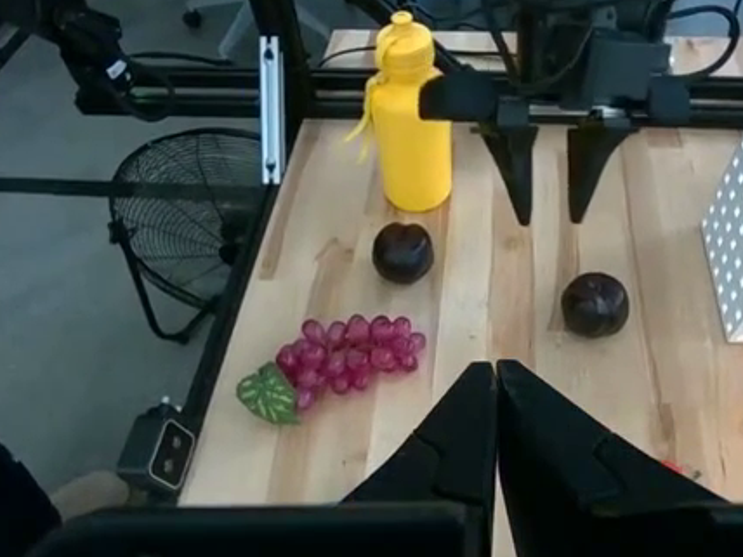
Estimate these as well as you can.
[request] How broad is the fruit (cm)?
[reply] 5.4 centimetres
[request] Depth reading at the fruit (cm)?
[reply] 46.7 centimetres
